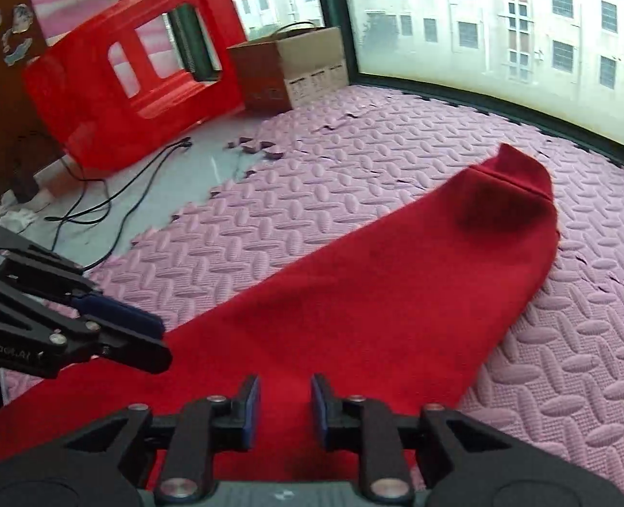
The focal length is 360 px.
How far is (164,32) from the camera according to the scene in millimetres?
953

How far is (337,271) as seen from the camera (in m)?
0.221

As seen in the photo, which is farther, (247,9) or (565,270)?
(247,9)

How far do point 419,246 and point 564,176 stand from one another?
27.0 centimetres

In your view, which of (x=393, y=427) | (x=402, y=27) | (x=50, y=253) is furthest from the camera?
(x=402, y=27)

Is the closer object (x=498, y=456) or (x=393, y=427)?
(x=498, y=456)

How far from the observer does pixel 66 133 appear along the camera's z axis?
0.563 metres

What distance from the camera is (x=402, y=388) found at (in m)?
0.150

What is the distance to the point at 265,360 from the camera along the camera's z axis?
0.178 meters

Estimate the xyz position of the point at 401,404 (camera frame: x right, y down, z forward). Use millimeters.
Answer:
(40, 64, 144)

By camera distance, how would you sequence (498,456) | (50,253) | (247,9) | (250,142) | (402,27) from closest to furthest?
(498,456) < (50,253) < (250,142) < (402,27) < (247,9)

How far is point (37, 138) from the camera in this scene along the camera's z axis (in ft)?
2.387

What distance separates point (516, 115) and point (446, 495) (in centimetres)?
62.1

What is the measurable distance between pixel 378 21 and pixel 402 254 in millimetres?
598

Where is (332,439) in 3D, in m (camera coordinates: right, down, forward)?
(0.007, 0.052, 0.092)

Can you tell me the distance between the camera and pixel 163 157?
0.573 metres

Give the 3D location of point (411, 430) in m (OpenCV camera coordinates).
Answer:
(0.027, 0.046, 0.084)

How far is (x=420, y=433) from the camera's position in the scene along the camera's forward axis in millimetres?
82

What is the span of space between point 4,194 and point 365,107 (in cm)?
92.8

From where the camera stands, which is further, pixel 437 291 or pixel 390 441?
pixel 437 291

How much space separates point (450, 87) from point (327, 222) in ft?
1.503

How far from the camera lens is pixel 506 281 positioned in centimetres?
20.4

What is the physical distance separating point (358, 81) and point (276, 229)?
0.520m
